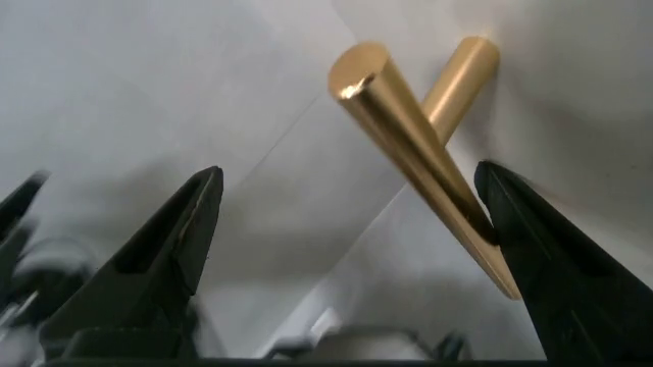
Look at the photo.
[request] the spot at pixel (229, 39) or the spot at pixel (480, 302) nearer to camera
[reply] The spot at pixel (229, 39).
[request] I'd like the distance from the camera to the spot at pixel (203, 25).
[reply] About 46.7 cm.
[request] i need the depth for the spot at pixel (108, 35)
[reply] About 43.3 cm.
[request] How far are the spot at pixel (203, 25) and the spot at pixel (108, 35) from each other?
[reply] About 12.0 cm.
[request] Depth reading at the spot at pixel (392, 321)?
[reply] About 74.0 cm.
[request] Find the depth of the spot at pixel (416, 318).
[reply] About 70.7 cm.
